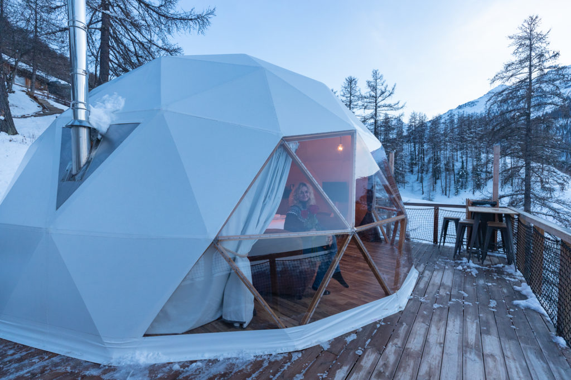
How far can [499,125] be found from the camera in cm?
1256

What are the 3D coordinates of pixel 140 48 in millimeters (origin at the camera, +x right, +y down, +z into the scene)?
(-5634, -5504, 10078)

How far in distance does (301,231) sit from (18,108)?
24.7 m

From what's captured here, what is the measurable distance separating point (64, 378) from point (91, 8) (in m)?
11.7

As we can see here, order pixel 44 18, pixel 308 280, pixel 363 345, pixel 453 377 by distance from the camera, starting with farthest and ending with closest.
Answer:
pixel 44 18
pixel 308 280
pixel 363 345
pixel 453 377

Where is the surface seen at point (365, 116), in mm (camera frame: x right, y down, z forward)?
(6931, -6352, 22422)

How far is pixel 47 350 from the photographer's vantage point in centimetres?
288

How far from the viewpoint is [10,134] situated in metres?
11.5

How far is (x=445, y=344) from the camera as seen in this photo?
2961mm

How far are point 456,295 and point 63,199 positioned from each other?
19.4 ft

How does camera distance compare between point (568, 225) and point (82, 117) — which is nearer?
point (82, 117)

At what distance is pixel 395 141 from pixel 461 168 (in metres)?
25.6

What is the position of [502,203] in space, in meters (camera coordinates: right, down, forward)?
(14.20, 0.86, 16.92)

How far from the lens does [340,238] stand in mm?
3549

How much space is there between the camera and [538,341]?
301 centimetres

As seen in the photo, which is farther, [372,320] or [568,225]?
[568,225]

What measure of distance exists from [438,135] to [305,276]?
162ft

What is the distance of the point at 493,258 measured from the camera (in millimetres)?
6449

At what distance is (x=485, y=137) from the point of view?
13344mm

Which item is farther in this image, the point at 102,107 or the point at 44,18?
the point at 44,18

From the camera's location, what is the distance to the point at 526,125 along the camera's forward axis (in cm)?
1188

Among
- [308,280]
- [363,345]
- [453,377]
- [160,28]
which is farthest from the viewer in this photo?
[160,28]

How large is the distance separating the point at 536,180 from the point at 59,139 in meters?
16.9
